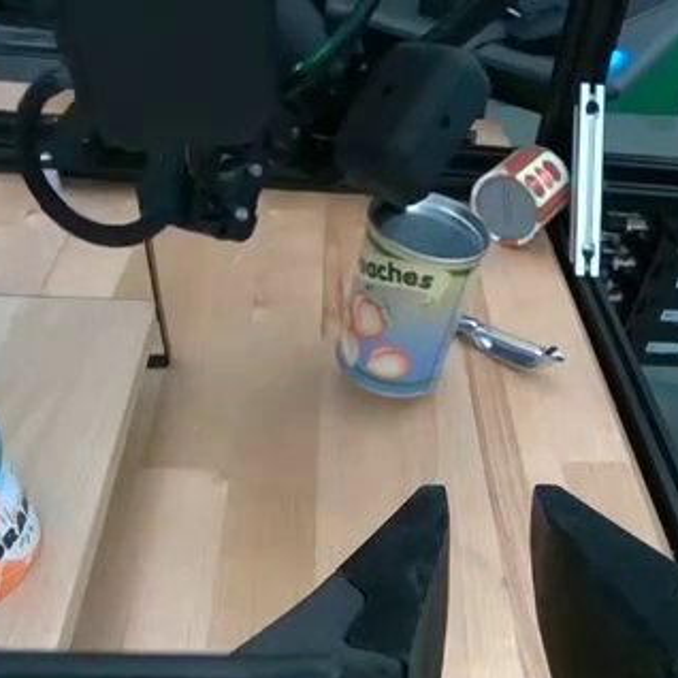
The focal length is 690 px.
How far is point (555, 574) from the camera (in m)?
0.09
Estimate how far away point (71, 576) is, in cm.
27.1
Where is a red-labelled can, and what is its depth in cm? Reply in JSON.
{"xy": [523, 188], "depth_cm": 53.5}
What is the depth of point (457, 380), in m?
0.45
